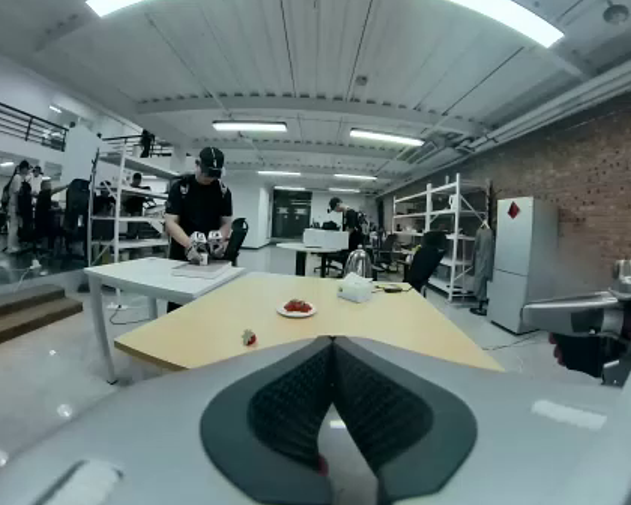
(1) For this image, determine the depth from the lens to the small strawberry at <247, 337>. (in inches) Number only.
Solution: 23.3
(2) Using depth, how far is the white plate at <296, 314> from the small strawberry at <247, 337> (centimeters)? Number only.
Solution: 23.9
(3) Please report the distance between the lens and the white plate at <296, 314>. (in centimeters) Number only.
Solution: 79.9
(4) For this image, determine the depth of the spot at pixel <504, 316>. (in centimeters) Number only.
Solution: 212.9
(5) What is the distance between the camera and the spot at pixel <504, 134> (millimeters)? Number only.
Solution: 2343
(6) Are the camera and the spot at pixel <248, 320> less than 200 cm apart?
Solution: yep
